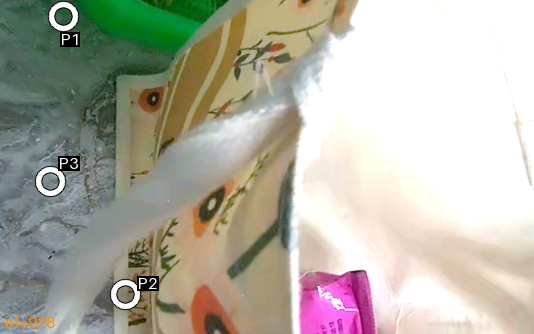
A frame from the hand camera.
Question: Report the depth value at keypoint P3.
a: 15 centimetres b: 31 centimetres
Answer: b: 31 centimetres

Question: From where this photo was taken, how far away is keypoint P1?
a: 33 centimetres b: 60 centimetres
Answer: a: 33 centimetres

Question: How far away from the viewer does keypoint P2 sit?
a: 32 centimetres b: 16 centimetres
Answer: a: 32 centimetres

